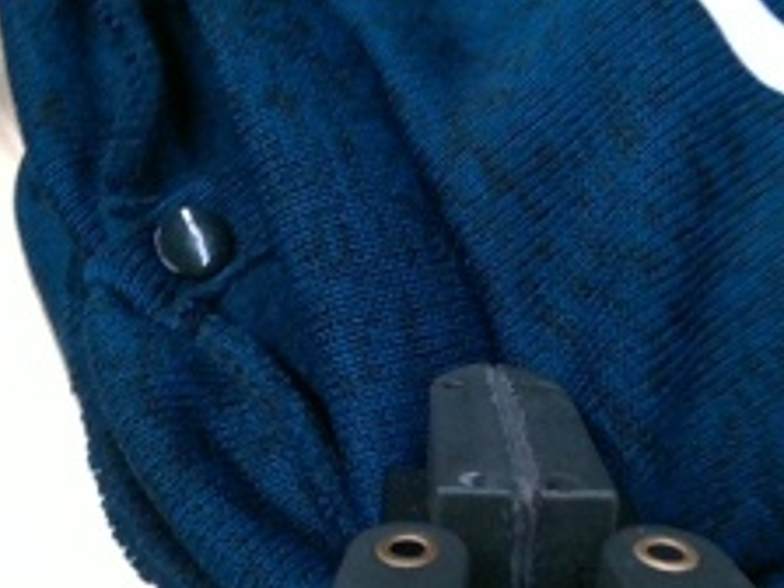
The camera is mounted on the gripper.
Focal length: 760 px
[request] Measuring x from the photo's centre, increasing to the left, is the knit fabric at (656, 246)'s horizontal error negative or positive?
[reply] Negative
[request] Turn this picture through a full turn: is the small dark button at (197, 239) then on the left or right of it?
[reply] Left
[request] Which thirds line would the small dark button at (197, 239) have to cross the centre of the frame to reach: left or right?
[reply] Right
